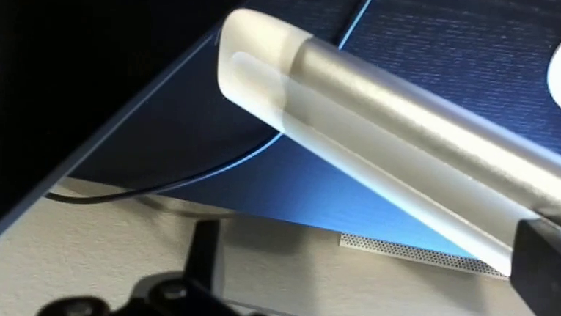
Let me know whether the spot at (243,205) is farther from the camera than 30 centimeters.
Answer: yes
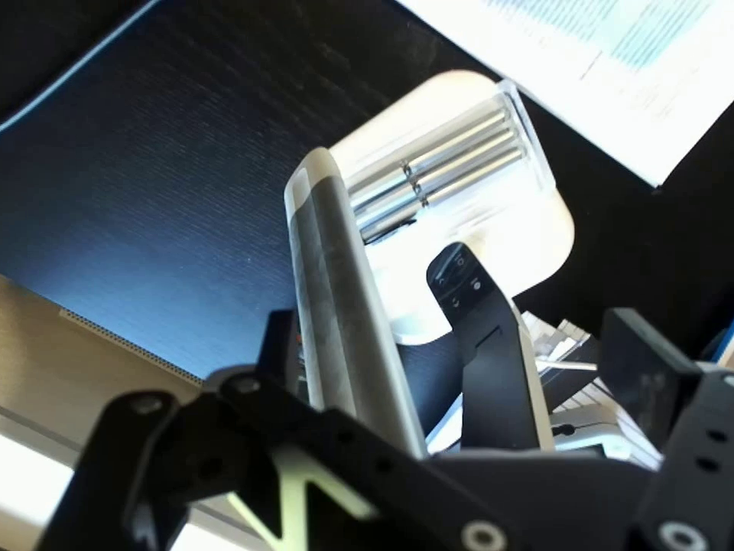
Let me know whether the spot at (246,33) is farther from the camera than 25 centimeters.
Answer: yes
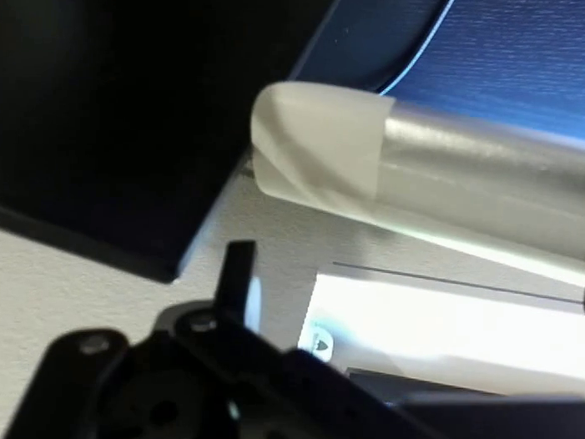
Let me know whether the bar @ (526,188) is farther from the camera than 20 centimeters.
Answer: no
